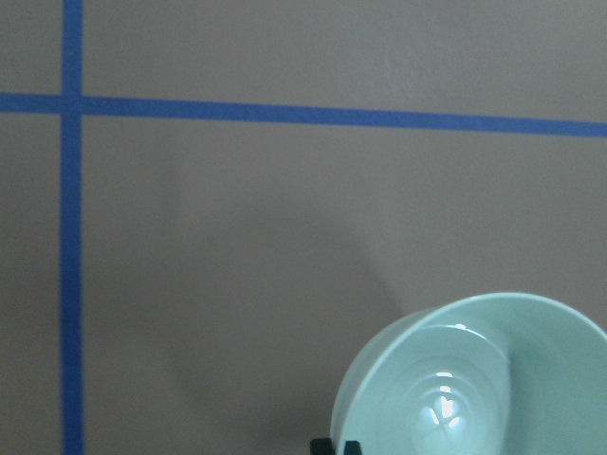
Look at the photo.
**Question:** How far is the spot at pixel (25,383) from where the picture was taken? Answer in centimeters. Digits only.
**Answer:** 22.1

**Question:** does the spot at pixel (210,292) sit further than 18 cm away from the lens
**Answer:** yes

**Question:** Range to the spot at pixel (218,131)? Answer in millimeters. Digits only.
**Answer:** 247

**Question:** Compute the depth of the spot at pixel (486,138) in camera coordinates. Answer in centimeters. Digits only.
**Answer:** 27.5

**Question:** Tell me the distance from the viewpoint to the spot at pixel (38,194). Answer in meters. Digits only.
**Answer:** 0.228

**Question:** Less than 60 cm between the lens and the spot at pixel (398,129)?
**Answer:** yes

